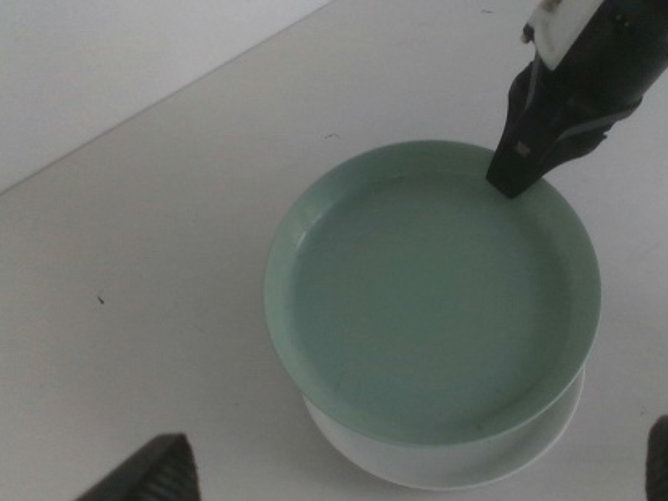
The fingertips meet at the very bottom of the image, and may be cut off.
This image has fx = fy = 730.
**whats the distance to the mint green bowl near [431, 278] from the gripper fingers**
31 cm

